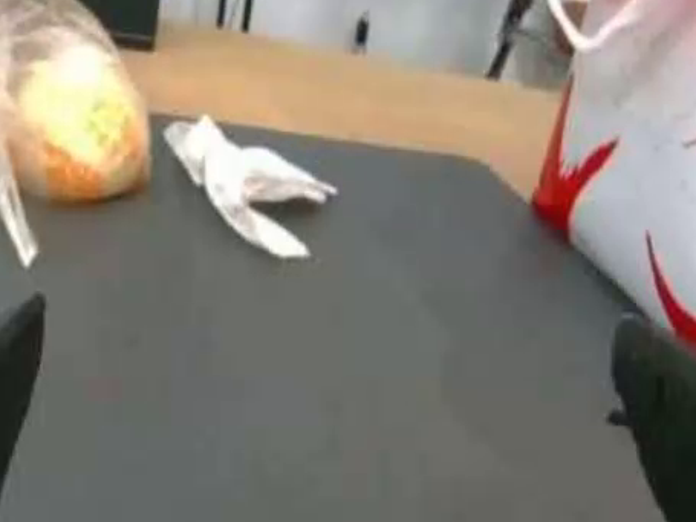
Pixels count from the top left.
Prompt: Let me know the depth of the crumpled white tissue @ (247, 184).
a: 41.4 centimetres
b: 22.5 centimetres
Response: a

Prompt: What is the distance between the camera and the tan bun @ (55, 112)?
a: 35.9 centimetres
b: 22.1 centimetres
c: 13.6 centimetres
d: 58.3 centimetres
Response: a

Prompt: need distance the crumpled white tissue @ (247, 184) to the tan bun @ (55, 112)
a: 22.6 centimetres
b: 5.0 centimetres
c: 47.9 centimetres
d: 10.6 centimetres
Response: d

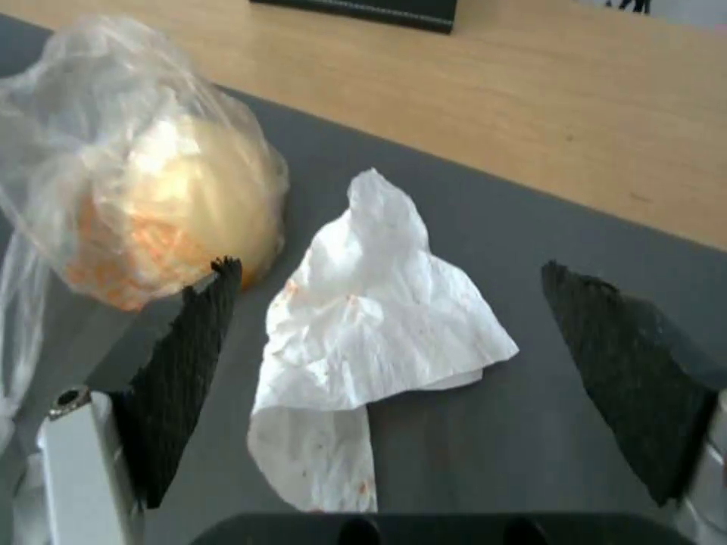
Prompt: Let me know the depth of the crumpled white tissue @ (372, 326).
a: 8.8 centimetres
b: 14.6 centimetres
Response: b

Prompt: What is the distance between the camera and the bun bag @ (151, 204)?
a: 15.1 centimetres
b: 28.6 centimetres
Response: a

Prompt: need distance the crumpled white tissue @ (372, 326) to the bun bag @ (151, 204)
a: 9.9 centimetres
b: 46.8 centimetres
c: 4.5 centimetres
d: 21.5 centimetres
Response: a

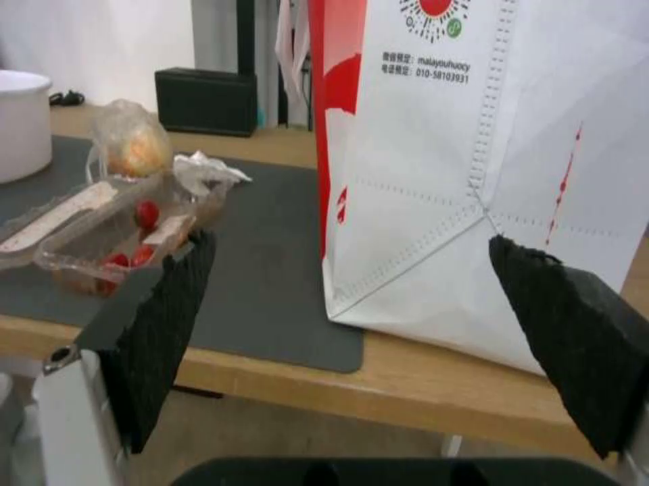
Prompt: Let me know the depth of the tan bun @ (130, 143).
a: 48.1 centimetres
b: 24.7 centimetres
Response: a

Prompt: What is the distance between the camera and the takeout bag @ (487, 155)?
a: 21.8 centimetres
b: 11.6 centimetres
Response: a

Prompt: need distance the takeout bag @ (487, 155) to the crumpled white tissue @ (203, 171)
a: 303.8 centimetres
b: 152.6 centimetres
c: 76.7 centimetres
d: 38.5 centimetres
Response: d

